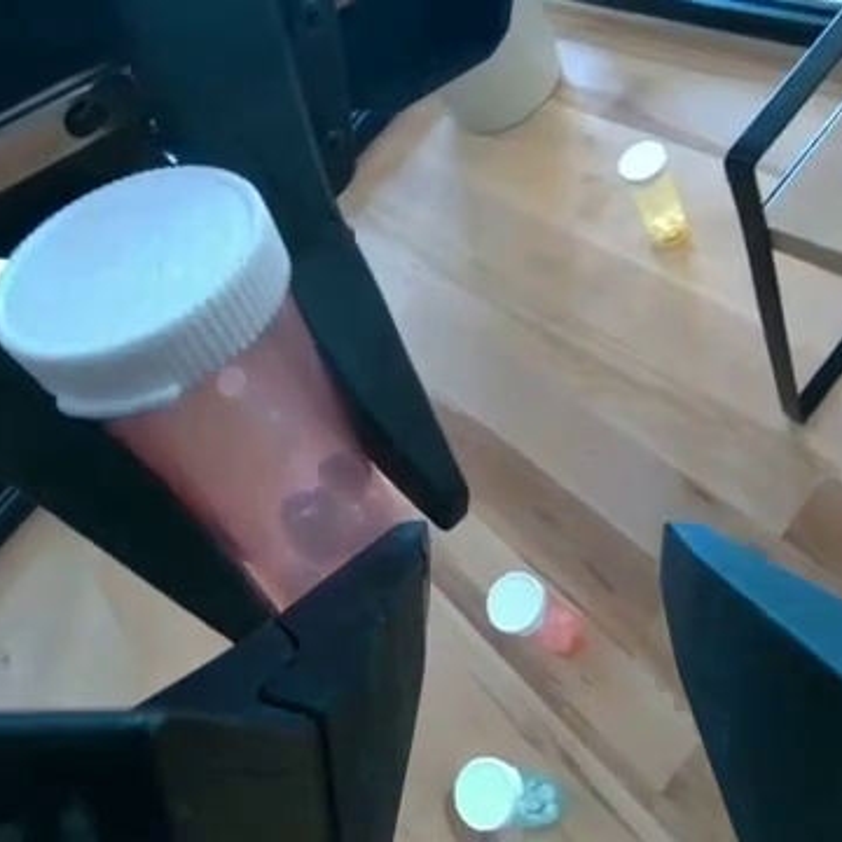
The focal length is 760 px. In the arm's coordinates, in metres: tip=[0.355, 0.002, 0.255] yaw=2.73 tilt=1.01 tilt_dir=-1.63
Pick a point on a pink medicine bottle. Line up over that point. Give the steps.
Pink medicine bottle: pixel (148, 323)
Where the gripper would land: (817, 772)
Offset right in the image ≈ -0.021 m
Offset up in the image ≈ 0.008 m
Image right, in the arm's axes = (cos(yaw), sin(yaw)) = (cos(2.73), sin(2.73)) = (-0.916, 0.400)
Image up, in the arm's axes = (-sin(yaw), cos(yaw)) = (-0.400, -0.916)
Move = offset right * image right + offset up * image up = -0.021 * (-0.916, 0.400) + 0.008 * (-0.400, -0.916) = (0.016, -0.016) m
New position = tip + move = (0.355, 0.002) + (0.016, -0.016) = (0.371, -0.014) m
Length of the move = sqrt(0.016^2 + (-0.016)^2) = 0.023 m
Lined up to begin with (within 0.02 m)? 0.023 >= 0.02, so no
